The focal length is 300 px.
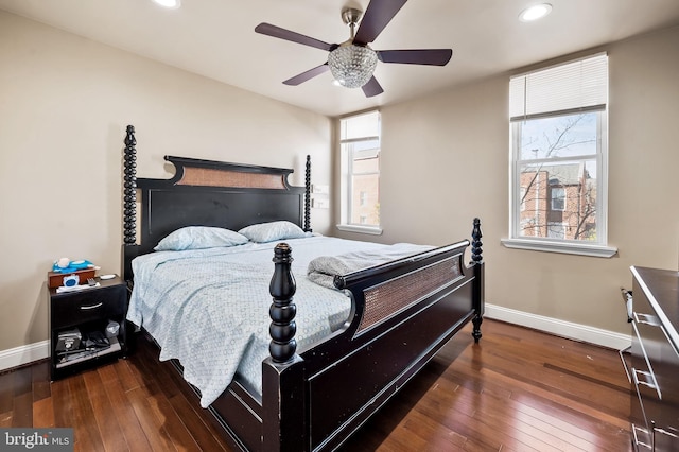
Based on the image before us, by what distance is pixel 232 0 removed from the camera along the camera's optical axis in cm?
202

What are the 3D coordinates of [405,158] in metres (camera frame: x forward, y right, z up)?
(3.93, 0.87, 0.89)

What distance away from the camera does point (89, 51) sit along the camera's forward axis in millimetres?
2521

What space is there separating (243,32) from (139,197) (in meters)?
1.75

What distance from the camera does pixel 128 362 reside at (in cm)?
236

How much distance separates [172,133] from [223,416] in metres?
2.70

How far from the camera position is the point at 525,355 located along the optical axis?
249 centimetres

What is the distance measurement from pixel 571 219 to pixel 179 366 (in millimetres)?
3454

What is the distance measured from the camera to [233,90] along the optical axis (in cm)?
348

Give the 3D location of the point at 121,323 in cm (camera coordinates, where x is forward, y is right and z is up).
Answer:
(242, -177, -79)

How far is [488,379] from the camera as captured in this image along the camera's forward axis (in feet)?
7.08

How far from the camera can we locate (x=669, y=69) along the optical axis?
7.70 feet

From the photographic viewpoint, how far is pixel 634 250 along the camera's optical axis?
2.51m

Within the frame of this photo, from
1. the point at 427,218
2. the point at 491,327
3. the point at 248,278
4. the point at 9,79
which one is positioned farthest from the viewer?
the point at 427,218

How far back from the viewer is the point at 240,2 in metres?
2.04

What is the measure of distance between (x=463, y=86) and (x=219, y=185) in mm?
2960

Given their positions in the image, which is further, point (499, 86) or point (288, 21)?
point (499, 86)

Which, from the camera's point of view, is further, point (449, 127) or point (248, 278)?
point (449, 127)

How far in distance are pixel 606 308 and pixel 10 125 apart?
503cm

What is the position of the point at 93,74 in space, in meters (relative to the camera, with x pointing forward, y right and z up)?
(2.54, -2.09, 1.29)

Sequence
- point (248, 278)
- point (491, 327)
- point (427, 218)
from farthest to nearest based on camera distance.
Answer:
point (427, 218), point (491, 327), point (248, 278)

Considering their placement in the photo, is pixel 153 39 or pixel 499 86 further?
pixel 499 86

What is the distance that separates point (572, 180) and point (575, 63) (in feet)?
3.49
